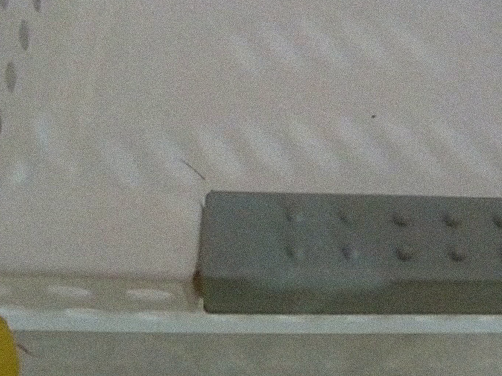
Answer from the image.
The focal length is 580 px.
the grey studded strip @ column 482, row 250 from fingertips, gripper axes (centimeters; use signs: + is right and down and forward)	[2.1, -2.9, -1.3]
